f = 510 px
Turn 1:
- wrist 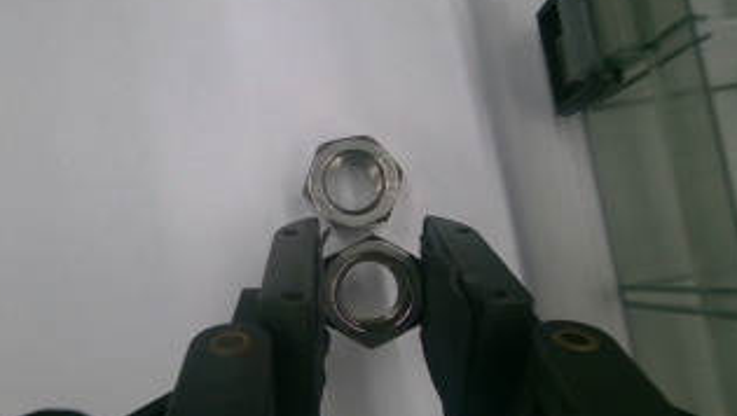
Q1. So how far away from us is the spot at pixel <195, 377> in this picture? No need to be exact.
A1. 6 cm

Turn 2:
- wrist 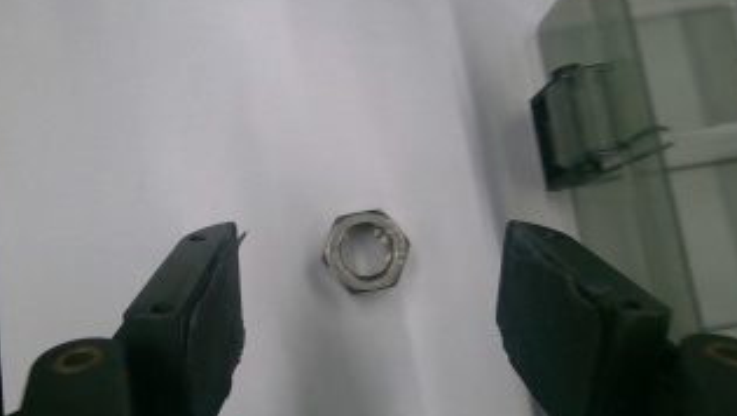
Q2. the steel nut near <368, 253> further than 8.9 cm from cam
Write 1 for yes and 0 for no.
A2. 1

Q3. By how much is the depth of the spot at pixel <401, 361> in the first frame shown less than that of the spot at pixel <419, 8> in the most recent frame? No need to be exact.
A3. 3 cm

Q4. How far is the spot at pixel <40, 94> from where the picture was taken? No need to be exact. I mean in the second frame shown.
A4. 14 cm

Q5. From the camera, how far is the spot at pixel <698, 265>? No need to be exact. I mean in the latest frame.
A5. 15 cm

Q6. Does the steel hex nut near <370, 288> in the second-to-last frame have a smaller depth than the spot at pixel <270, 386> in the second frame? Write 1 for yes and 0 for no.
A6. 1

